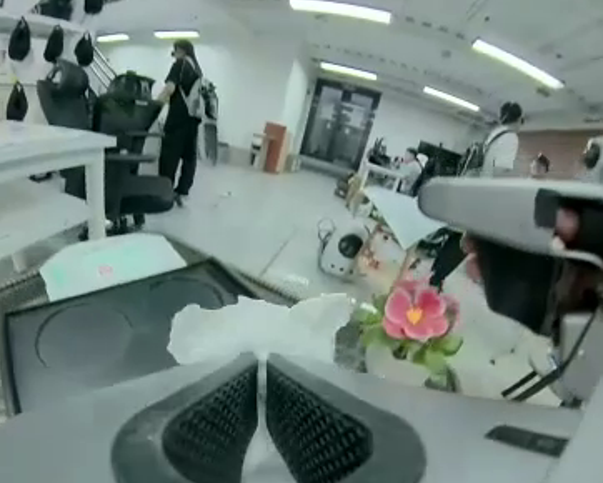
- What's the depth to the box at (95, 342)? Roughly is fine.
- 18 cm or so.
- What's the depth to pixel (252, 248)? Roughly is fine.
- 199 cm or so.
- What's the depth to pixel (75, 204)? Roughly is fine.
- 60 cm or so.
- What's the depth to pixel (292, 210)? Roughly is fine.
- 314 cm or so.
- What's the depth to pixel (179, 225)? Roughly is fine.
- 192 cm or so.
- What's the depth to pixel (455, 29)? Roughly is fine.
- 253 cm or so.
